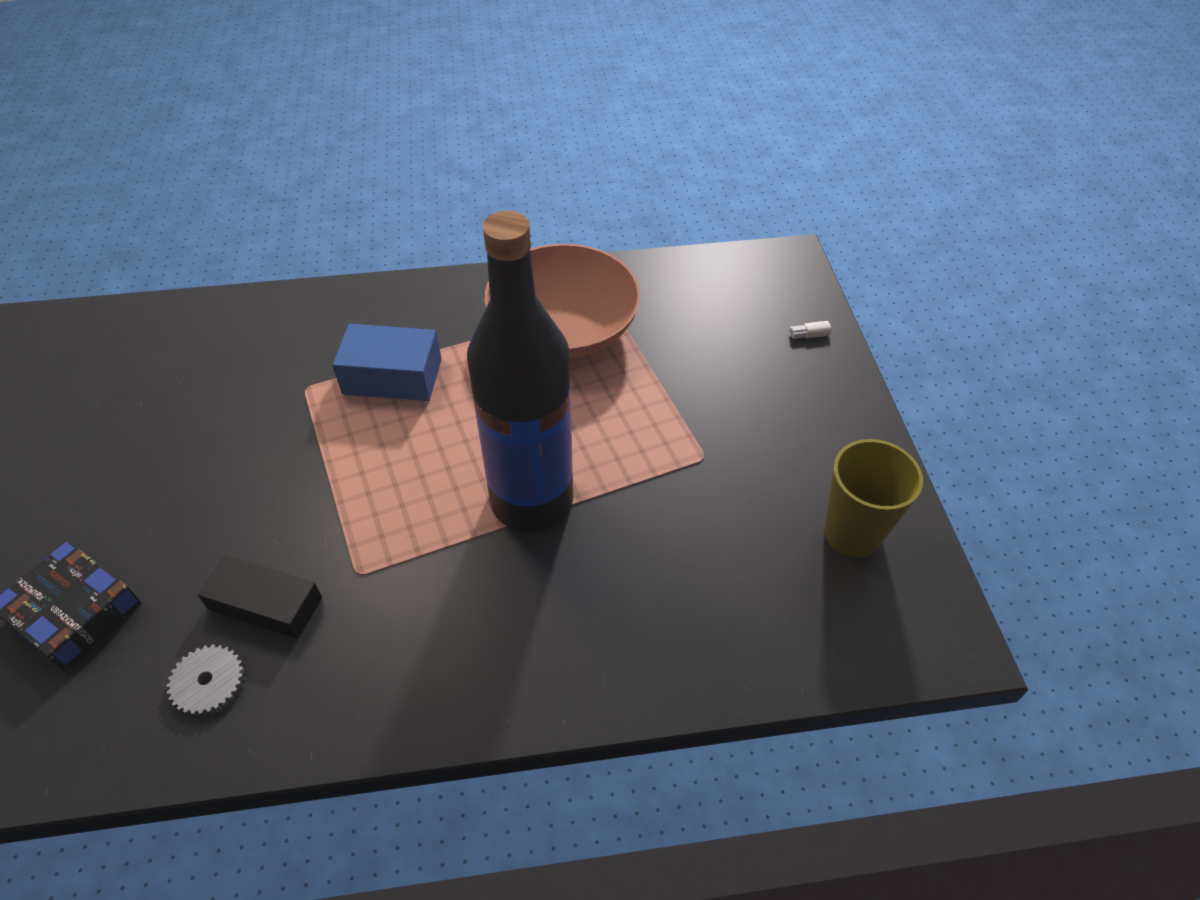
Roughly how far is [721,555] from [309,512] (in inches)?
14.53

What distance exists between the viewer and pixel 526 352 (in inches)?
24.20

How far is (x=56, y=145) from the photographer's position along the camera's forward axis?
2.202 meters

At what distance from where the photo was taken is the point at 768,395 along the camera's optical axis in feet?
2.879

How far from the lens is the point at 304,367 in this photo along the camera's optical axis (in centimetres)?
89.7

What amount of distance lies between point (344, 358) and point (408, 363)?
0.206 ft

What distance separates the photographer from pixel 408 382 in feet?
2.778

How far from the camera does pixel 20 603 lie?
695 millimetres

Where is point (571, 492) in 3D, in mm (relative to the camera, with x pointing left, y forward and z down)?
(25, 775, 38)

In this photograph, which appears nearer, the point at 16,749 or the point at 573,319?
the point at 16,749

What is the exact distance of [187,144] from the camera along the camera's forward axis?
2.209 m

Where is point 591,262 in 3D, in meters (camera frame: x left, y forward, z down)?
(0.009, 0.947, -0.203)

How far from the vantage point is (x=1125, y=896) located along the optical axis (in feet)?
1.595

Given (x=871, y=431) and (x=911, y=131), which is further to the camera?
(x=911, y=131)

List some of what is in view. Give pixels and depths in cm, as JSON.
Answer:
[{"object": "gear", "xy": [210, 693], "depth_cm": 67.1}, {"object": "box", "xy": [66, 605], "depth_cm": 69.4}]

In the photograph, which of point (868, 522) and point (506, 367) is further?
point (868, 522)

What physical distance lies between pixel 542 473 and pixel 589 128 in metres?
1.774

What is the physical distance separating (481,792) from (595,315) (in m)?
0.706
